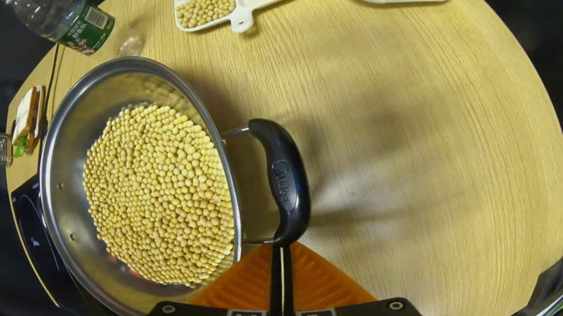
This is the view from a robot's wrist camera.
Looking at this photo, what's the depth of point <476, 114> in centimeters? Roughly is fine. Tell me briefly.
The image puts point <476, 114> at a depth of 15 cm.
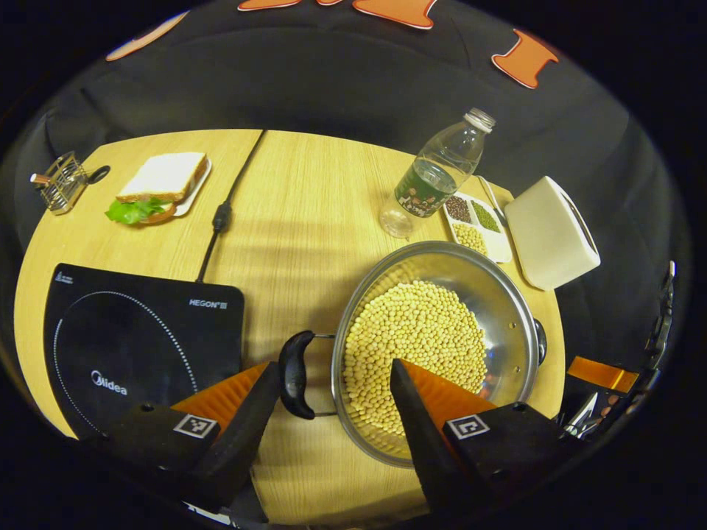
Looking at this photo, what's the depth of the flat black induction cooktop located at <141, 338> in centimeters? Roughly is fine. Answer in a sentence.
The image puts the flat black induction cooktop located at <141, 338> at a depth of 13 cm.
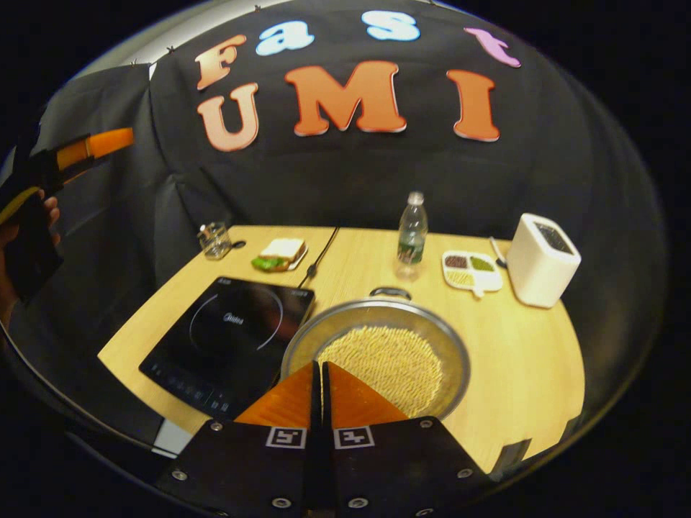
Looking at this photo, what's the depth of the induction cooktop located at <232, 334> in centimeters? Roughly is fine. Answer in a sentence.
The image puts the induction cooktop located at <232, 334> at a depth of 33 cm.
